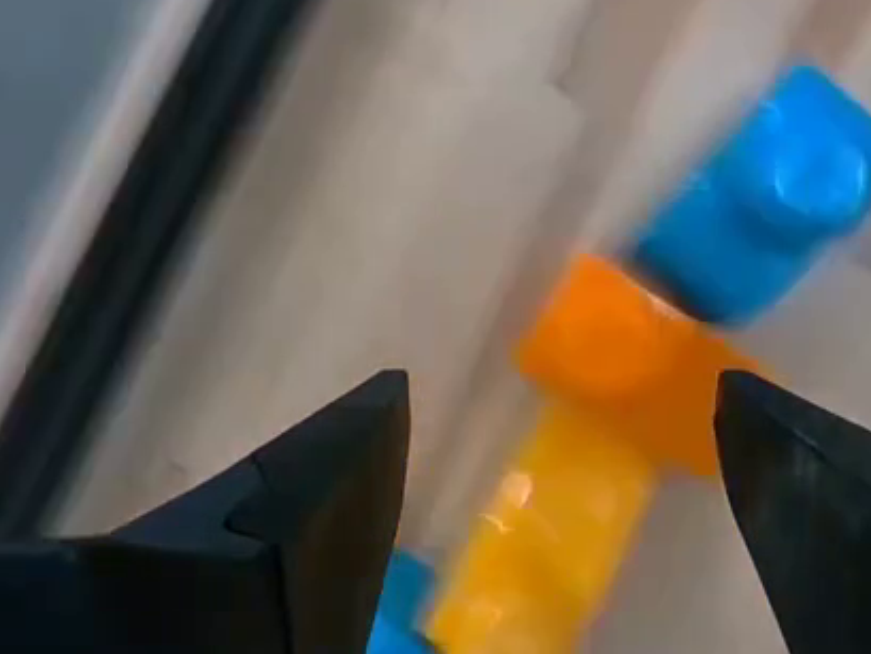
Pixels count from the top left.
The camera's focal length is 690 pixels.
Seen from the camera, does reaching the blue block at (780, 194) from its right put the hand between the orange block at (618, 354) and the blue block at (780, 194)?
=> no
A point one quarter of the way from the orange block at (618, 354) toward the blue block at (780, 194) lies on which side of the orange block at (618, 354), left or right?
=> right
